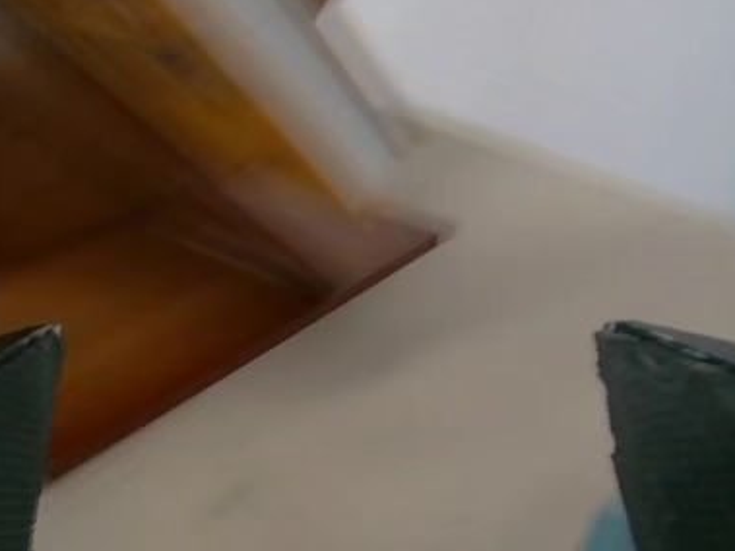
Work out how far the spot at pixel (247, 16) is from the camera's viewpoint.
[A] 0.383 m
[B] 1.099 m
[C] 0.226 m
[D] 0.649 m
C
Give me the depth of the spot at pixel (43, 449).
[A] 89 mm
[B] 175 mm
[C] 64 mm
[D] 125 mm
A
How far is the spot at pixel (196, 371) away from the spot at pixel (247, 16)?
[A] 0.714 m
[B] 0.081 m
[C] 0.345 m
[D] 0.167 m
D
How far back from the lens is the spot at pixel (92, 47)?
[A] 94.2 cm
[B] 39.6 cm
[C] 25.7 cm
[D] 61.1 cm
C
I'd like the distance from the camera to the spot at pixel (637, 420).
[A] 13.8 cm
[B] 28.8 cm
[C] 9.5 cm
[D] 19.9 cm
C
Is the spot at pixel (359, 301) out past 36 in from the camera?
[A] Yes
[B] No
B
